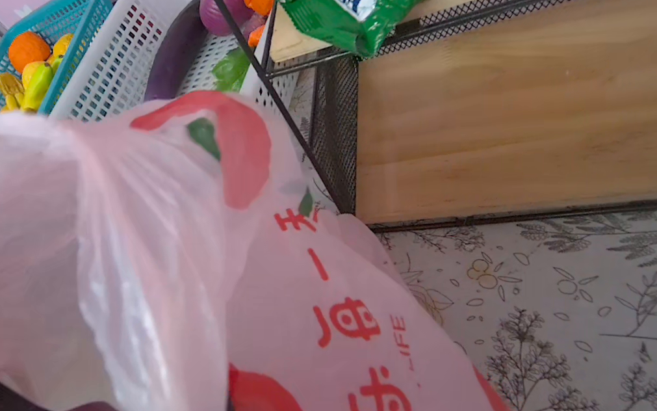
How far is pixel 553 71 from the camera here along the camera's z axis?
339 millimetres

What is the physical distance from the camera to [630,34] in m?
0.33

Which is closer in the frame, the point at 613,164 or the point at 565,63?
the point at 613,164

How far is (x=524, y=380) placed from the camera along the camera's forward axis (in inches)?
10.87

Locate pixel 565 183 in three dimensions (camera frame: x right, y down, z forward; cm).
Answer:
(13.1, -1.5, 30.5)

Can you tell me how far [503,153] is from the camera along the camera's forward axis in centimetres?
32.5

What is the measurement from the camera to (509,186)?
314 millimetres

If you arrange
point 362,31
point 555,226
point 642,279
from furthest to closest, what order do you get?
point 555,226, point 642,279, point 362,31

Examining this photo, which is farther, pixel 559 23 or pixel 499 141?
pixel 559 23

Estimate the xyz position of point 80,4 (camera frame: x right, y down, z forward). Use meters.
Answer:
(-0.387, -0.298, 0.591)

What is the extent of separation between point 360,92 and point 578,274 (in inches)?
7.54

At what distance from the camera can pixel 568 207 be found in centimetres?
30.3

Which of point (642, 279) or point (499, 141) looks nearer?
point (642, 279)

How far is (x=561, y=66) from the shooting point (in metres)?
0.34

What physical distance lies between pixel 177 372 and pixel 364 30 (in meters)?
0.14

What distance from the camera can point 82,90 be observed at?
1.405ft

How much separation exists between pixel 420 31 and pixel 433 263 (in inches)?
6.38

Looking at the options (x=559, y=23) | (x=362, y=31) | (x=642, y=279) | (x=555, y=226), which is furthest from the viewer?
(x=559, y=23)

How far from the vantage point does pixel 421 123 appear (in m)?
0.36

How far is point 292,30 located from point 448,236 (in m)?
0.17

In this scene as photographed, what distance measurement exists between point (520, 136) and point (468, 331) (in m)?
0.12

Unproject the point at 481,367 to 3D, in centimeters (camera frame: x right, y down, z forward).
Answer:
(7.8, 8.2, 28.5)

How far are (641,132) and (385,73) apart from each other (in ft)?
0.54
